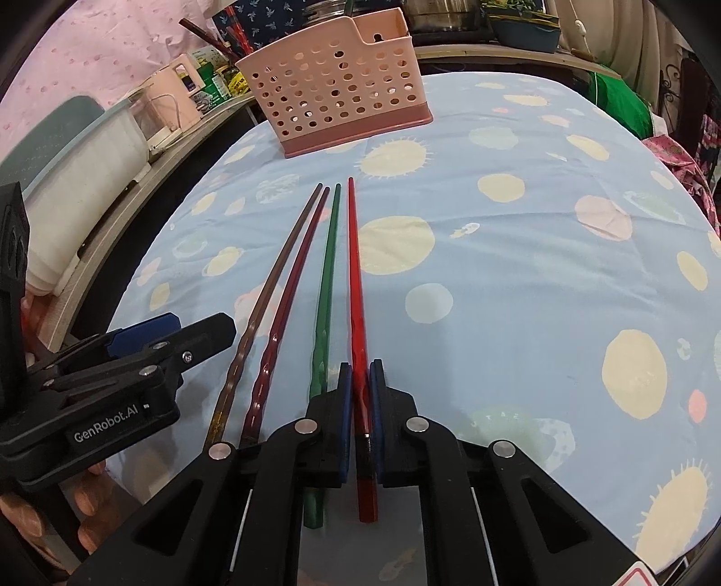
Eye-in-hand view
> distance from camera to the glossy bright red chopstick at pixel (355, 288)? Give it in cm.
15.7 cm
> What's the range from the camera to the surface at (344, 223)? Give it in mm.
194 mm
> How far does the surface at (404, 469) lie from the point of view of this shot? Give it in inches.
2.6 in
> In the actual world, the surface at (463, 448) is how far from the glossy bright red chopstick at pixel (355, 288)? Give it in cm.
10.5 cm
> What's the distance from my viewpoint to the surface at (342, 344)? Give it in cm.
14.1 cm
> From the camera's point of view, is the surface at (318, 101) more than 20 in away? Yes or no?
no
